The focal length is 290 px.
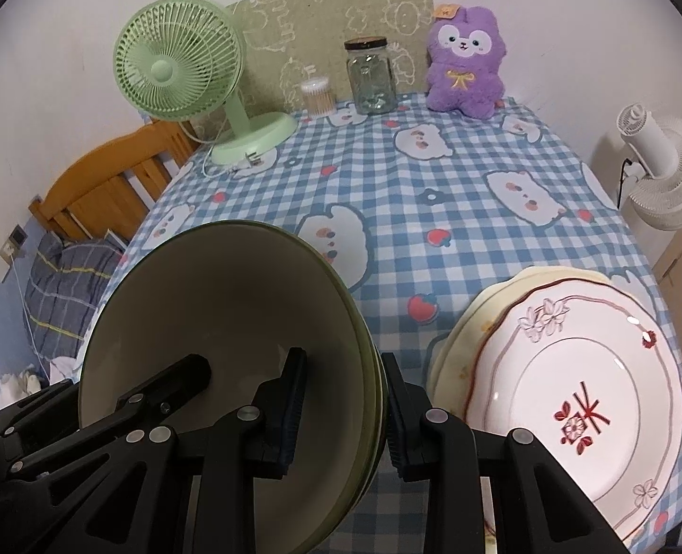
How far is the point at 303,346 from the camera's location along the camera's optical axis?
0.116 metres

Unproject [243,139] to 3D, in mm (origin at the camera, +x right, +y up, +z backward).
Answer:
(-171, 246, -456)

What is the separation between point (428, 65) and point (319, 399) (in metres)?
0.592

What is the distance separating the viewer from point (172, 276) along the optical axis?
0.117 metres

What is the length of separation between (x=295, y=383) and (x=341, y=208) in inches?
9.78

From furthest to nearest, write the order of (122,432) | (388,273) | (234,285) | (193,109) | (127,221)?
(127,221) → (193,109) → (388,273) → (234,285) → (122,432)

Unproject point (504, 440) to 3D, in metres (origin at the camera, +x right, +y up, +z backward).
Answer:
(0.048, -0.047, -0.066)

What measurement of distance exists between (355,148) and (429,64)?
28.0cm

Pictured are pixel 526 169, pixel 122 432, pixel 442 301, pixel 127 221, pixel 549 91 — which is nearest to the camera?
pixel 122 432

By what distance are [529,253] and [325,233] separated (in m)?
0.202

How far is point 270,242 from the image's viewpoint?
10.1 centimetres

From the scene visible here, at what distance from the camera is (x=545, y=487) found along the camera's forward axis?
0.145 feet

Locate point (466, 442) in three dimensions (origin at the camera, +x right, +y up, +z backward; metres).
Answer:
(0.033, -0.042, -0.061)

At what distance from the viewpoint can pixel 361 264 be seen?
10.21 inches

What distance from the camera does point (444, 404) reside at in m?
0.137

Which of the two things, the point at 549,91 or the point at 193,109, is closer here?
the point at 193,109

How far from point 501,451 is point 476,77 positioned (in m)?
0.497

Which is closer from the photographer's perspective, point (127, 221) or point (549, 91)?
point (549, 91)

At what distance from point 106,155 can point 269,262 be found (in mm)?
836

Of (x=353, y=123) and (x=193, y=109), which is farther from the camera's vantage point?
(x=353, y=123)

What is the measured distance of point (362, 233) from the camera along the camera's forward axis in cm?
28.3

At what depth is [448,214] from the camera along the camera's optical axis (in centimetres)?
27.7

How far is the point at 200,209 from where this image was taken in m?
0.377
